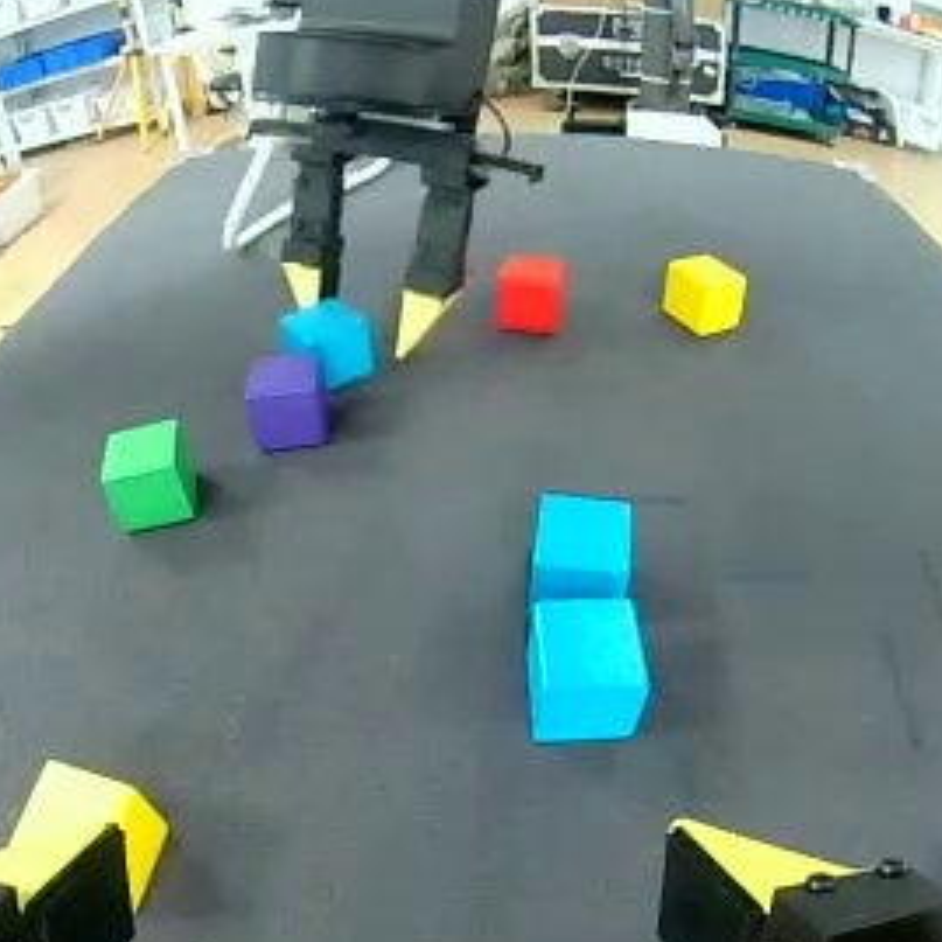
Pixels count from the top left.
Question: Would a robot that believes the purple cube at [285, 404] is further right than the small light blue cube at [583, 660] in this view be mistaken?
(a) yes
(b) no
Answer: (a)

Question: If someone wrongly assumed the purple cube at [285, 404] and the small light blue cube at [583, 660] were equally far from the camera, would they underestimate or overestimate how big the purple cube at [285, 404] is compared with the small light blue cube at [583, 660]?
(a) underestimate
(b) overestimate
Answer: (a)

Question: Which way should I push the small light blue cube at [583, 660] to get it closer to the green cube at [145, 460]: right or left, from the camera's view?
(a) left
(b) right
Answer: (a)

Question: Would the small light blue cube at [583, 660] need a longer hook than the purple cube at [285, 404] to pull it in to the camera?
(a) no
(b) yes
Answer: (a)

